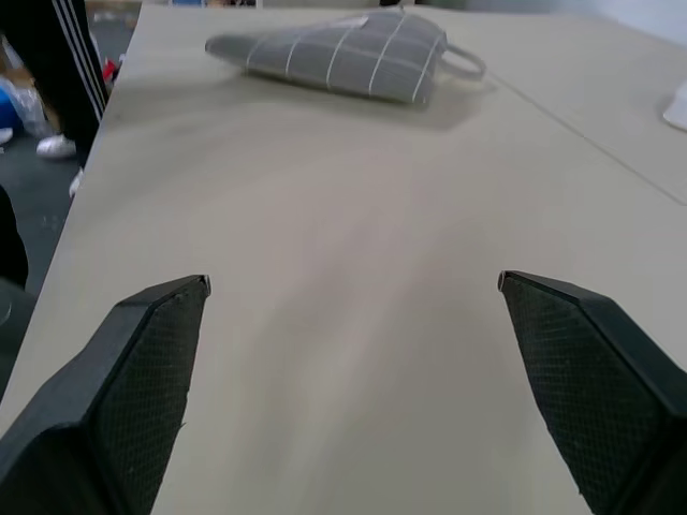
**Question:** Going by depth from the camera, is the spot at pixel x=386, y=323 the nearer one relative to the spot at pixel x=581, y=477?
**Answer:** no

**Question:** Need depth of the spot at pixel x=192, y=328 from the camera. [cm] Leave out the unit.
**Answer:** 9.1

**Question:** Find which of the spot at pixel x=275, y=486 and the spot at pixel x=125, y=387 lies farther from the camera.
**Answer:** spot at pixel x=275, y=486

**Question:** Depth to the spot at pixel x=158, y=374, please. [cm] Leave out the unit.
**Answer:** 7.2

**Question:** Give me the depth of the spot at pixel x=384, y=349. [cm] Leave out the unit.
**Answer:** 17.5

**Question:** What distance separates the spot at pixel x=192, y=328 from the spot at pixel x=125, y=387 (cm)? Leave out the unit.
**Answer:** 3.0

